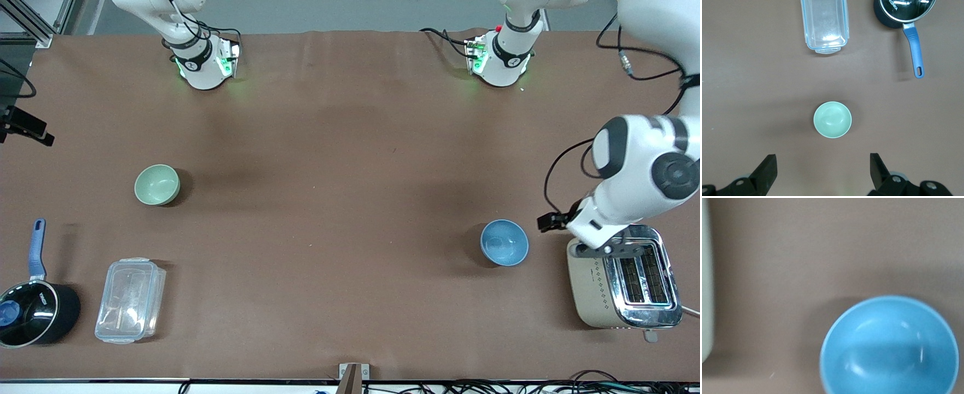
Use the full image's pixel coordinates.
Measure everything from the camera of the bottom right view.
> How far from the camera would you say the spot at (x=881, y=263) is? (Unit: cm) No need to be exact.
33 centimetres
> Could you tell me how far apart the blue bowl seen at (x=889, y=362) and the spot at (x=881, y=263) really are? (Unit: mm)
109 millimetres
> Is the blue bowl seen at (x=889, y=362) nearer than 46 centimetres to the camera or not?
yep
